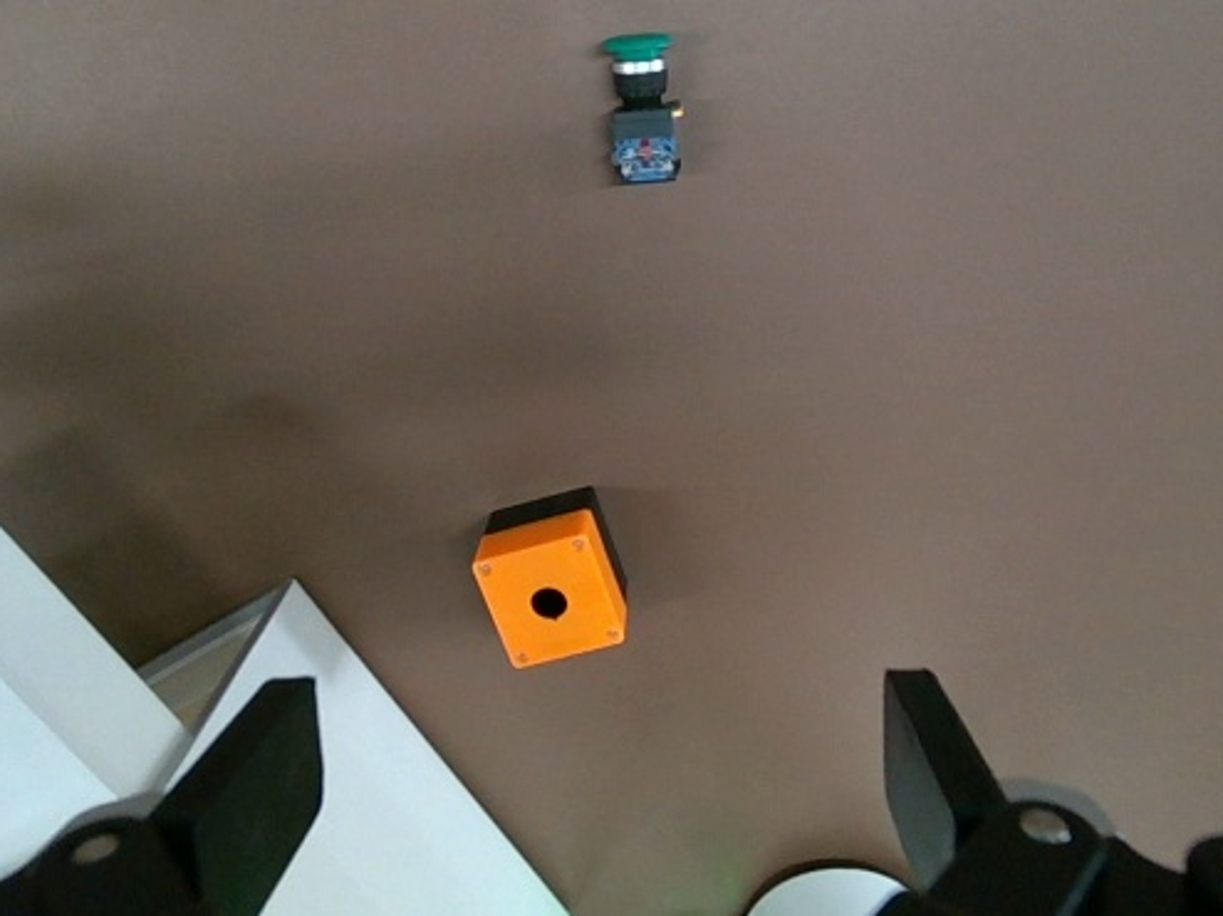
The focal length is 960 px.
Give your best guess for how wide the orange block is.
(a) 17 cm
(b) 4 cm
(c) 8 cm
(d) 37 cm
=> c
